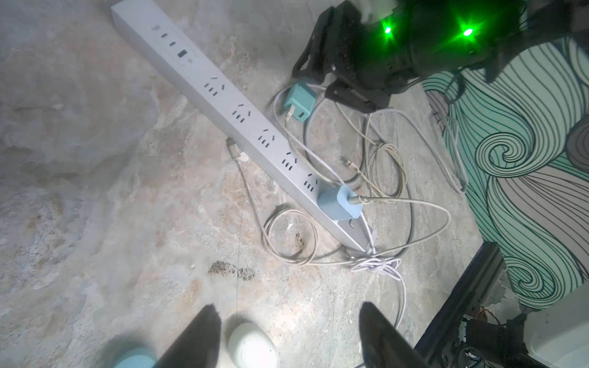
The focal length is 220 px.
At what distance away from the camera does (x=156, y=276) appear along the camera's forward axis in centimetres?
22.4

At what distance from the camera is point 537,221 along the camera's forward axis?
554mm

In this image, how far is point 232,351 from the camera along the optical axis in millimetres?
232

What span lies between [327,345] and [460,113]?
2.111ft

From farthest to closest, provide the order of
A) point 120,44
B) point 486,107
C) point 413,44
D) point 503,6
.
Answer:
1. point 486,107
2. point 120,44
3. point 413,44
4. point 503,6

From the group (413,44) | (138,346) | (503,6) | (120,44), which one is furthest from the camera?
(120,44)

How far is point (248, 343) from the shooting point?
231 millimetres

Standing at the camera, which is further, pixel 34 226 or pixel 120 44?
pixel 120 44

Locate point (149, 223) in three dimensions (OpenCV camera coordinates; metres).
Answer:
(-0.160, 0.040, 0.231)

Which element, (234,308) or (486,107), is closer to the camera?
(234,308)

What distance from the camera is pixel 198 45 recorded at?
297 millimetres

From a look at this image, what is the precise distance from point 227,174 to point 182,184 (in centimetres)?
5.5

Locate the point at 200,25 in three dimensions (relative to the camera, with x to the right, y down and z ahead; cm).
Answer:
(-13.4, -20.9, 30.4)

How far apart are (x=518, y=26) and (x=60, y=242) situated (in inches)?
15.69

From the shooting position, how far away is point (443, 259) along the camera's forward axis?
0.48m

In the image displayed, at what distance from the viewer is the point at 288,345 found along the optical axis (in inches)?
10.92

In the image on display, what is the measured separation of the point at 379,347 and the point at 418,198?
47.1 cm

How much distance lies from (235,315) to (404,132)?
1.576 feet

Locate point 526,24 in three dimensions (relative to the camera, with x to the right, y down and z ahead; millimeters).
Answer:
(150, -97, 147)

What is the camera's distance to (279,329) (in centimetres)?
27.6

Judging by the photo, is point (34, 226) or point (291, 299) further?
point (291, 299)

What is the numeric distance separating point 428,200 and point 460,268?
172 mm

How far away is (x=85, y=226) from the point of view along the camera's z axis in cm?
20.5
